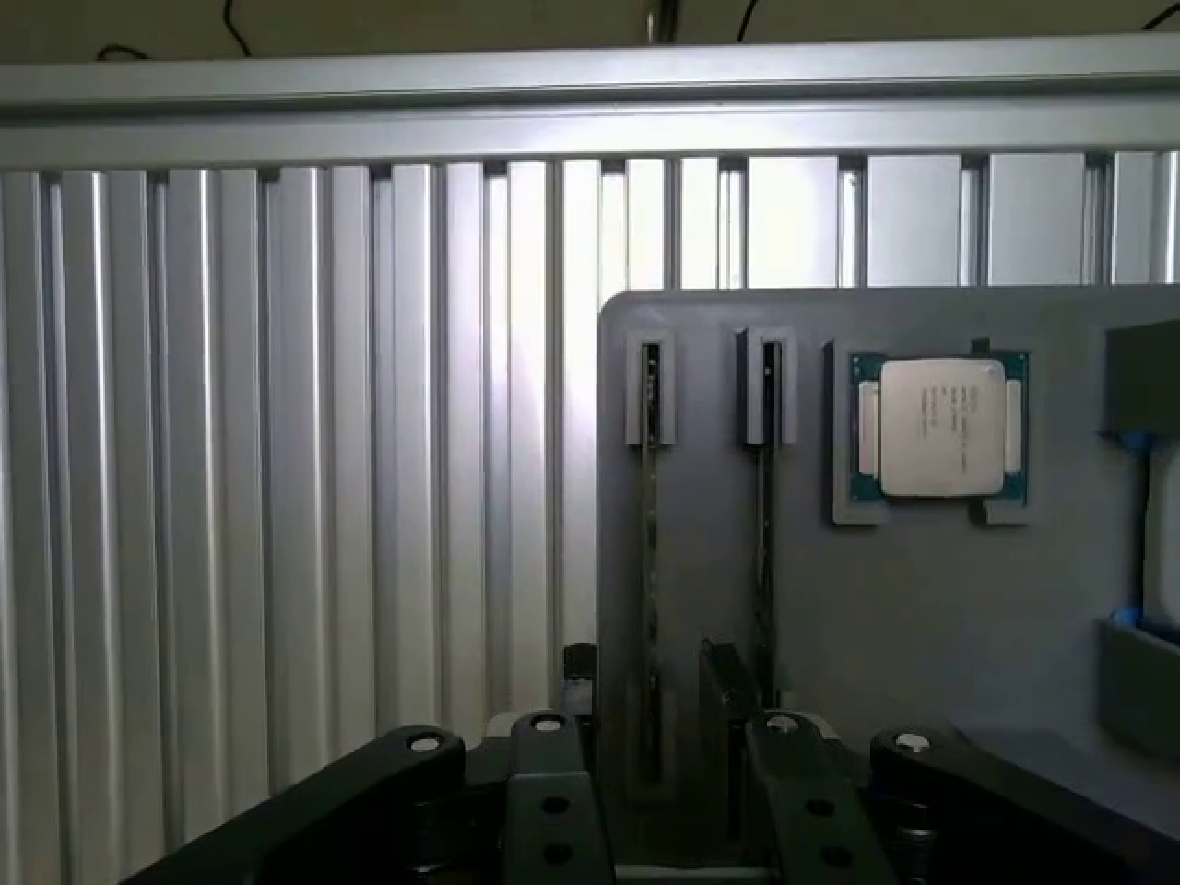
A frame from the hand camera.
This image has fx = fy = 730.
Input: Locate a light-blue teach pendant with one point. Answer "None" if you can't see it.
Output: None
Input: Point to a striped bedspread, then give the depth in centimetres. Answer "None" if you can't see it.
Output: None
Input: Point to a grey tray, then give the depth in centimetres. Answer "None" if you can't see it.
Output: <922, 625>, 23.6 centimetres
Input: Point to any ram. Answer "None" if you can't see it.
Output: <651, 533>
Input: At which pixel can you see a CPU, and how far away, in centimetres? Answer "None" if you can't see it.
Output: <943, 426>, 21.9 centimetres
